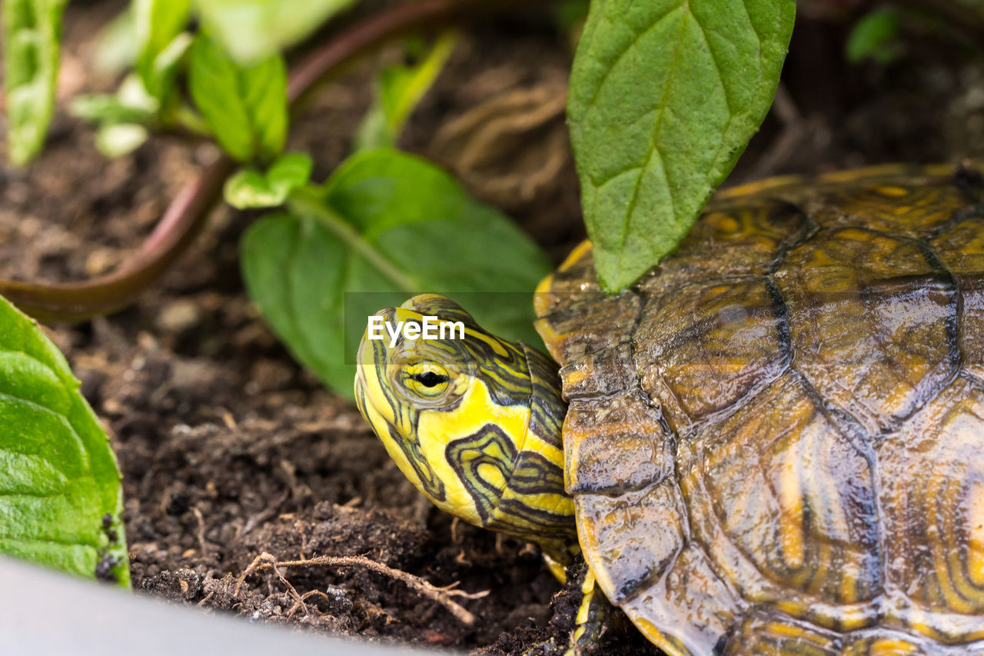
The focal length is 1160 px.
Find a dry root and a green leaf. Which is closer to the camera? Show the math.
Dry root: at (367, 564), depth ≈ 10.4 cm
Green leaf: at (385, 258), depth ≈ 13.2 cm
Comparison: 10.4 < 13.2
Answer: dry root
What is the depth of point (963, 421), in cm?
9.8
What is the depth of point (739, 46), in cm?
9.5
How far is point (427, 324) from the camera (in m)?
0.107
